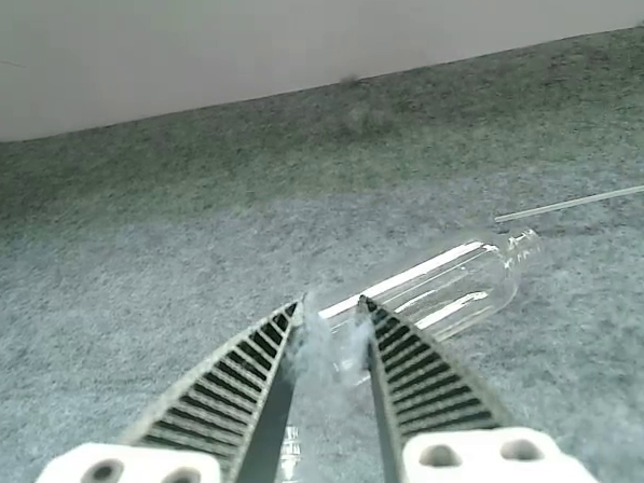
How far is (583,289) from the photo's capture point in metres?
0.238

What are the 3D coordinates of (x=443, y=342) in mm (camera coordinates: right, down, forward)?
(59, 48, 234)

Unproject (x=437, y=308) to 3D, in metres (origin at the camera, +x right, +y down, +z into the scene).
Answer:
(0.059, 0.034, 0.249)

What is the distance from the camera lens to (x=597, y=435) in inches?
7.49

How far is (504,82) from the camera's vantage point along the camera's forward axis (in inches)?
15.28

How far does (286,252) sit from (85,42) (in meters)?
0.300

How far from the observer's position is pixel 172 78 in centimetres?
46.0

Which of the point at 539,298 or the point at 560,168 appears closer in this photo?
the point at 539,298

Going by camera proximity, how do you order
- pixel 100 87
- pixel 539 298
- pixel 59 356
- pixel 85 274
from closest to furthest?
pixel 539 298 → pixel 59 356 → pixel 85 274 → pixel 100 87

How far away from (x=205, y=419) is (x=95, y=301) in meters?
0.253

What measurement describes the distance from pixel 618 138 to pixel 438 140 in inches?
4.47

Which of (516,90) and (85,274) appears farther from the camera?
(516,90)

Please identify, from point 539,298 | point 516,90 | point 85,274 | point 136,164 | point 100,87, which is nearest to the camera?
point 539,298

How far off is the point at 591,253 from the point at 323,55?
0.288 meters

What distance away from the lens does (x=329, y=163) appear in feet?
1.195

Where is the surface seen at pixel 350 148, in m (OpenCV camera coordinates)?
(0.022, -0.072, 0.372)

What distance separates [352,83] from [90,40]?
0.785ft

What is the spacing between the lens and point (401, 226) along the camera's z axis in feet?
0.978

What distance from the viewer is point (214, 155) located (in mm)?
409

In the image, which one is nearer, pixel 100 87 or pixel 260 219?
pixel 260 219

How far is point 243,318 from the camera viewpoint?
0.273m

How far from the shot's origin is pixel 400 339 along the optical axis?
0.373 ft

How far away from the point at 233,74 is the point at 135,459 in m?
0.426
